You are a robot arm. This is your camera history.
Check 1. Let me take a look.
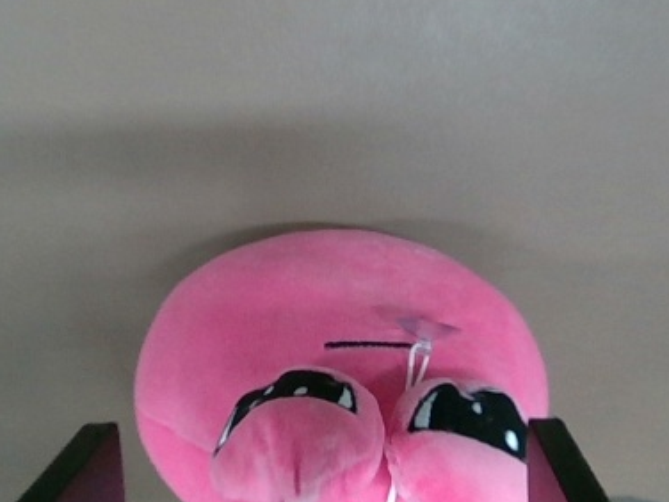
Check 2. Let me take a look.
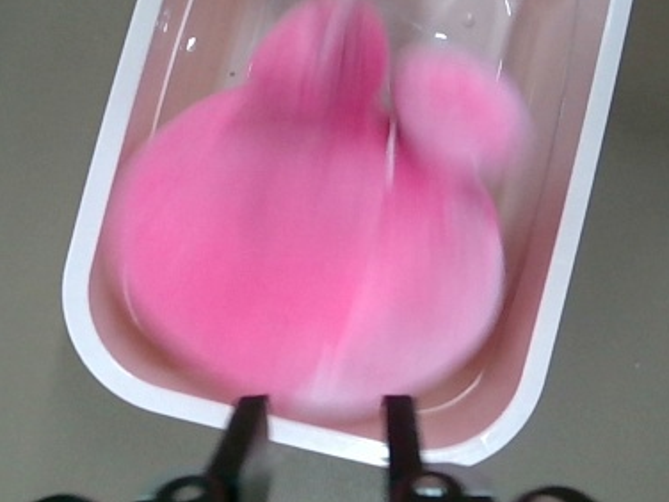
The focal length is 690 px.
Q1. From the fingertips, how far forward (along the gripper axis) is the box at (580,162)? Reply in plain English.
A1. 186 mm.

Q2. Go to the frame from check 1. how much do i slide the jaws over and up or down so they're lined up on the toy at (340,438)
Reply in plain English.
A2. 2 mm to the right and 26 mm down, roughly.

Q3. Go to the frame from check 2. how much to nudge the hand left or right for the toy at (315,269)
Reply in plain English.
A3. Just about 11 mm to the left.

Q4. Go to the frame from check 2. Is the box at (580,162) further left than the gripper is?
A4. No

